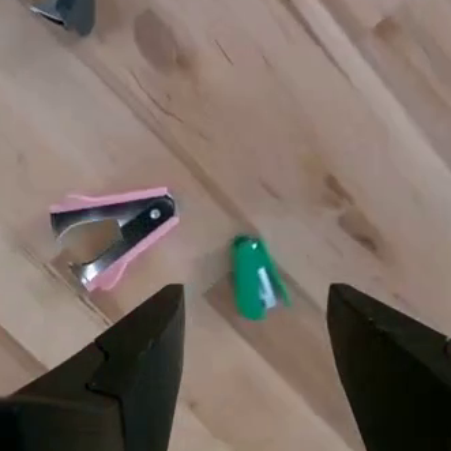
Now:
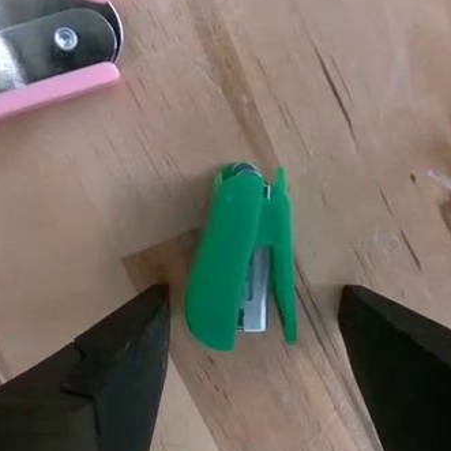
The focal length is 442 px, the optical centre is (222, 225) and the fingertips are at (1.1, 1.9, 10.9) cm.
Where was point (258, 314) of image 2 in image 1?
[270, 298]
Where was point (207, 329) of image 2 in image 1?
[251, 313]
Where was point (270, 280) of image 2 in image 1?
[270, 281]
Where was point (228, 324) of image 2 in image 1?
[259, 308]
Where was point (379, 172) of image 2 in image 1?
[303, 217]
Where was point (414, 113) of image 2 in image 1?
[308, 187]
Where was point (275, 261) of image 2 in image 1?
[269, 272]
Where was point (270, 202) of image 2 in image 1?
[257, 247]
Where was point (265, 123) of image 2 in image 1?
[244, 213]
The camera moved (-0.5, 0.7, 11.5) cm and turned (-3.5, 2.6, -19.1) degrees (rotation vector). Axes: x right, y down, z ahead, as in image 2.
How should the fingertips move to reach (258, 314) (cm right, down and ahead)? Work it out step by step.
Same point in image 1: (270, 298)
Lens distortion: small
Corrected for the turn = (270, 298) rotated by (3.5, -2.6, 19.1) degrees = (228, 279)
Parallax in y = 279 − 314 = -35 px
Pixels from centre = 279 − 225 = 54 px
Depth = (focal length × move down − pixels from centre × move ahead) / parallax = (442 × 0.7 − 54 × 11.5) / (-35) = (309.4 − 621) / (-35) = -311.6 / (-35) = 8.9 cm
Right of the camera = (x − centre x) × depth / focal length = (258 − 222) × 8.9 / 442 = 0.7 cm
Down from the camera = (y − centre y) × depth / focal length = (314 − 225) × 8.9 / 442 = 1.8 cm
Offset = (right, down, depth) − fingertips = (0.7, 1.8, 8.9) − (1.1, 1.9, 10.9) = (-0.4, -0.1, -2.0) cm
Would closing now pinch that exact spot? yes
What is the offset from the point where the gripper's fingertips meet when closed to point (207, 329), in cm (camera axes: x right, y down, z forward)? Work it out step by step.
Same point in image 1: (251, 313)
Lens distortion: small
Corrected for the turn = (251, 313) rotated by (3.5, -2.6, 19.1) degrees = (205, 287)
Parallax in y = 287 − 329 = -42 px
Pixels from centre = 287 − 225 = 62 px
Depth = (focal length × move down − pixels from centre × move ahead) / parallax = (442 × 0.7 − 62 × 11.5) / (-42) = (309.4 − 713) / (-42) = -403.6 / (-42) = 9.6 cm
Right of the camera = (x − centre x) × depth / focal length = (207 − 222) × 9.6 / 442 = -0.3 cm
Down from the camera = (y − centre y) × depth / focal length = (329 − 225) × 9.6 / 442 = 2.3 cm
Offset = (right, down, depth) − fingertips = (-0.3, 2.3, 9.6) − (1.1, 1.9, 10.9) = (-1.4, 0.4, -1.3) cm
Would closing now pinch that exact spot? yes
